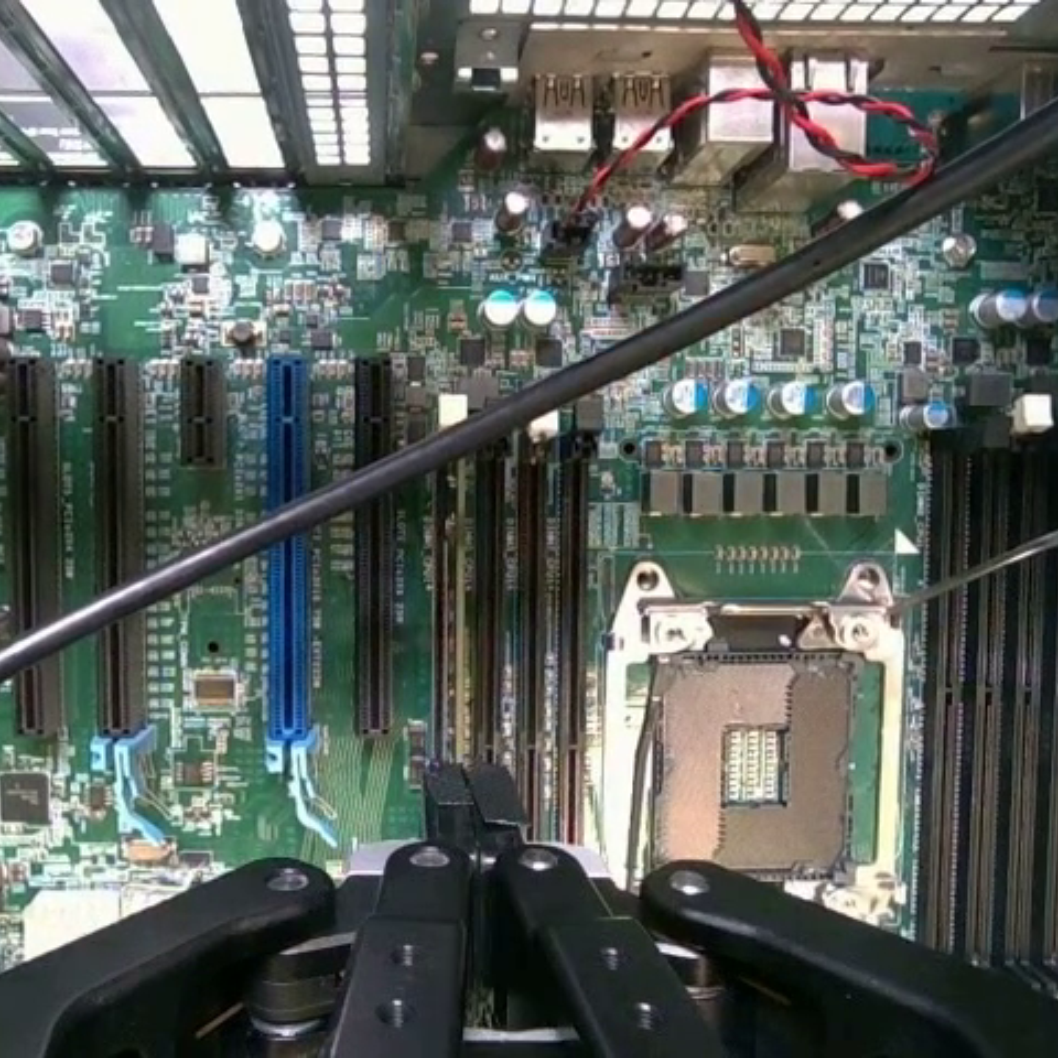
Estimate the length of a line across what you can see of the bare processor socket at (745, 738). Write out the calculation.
Real span ≈ 7.6 cm
Endpoints: (607, 735), (903, 742)
Apparent span = √((903 − 607)² + (742 − 735)²) = 296 px
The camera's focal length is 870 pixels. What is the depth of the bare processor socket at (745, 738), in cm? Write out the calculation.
Distance from the camera = focal length × real span ÷ apparent span = 870 × 7.6 ÷ 296 = 22.3 cm
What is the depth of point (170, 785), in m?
0.22
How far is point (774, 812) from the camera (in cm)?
21.9
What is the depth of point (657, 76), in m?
0.19
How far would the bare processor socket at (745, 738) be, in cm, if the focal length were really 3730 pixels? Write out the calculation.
Distance from the camera = focal length × real span ÷ apparent span = 3730 × 7.6 ÷ 296 = 95.8 cm
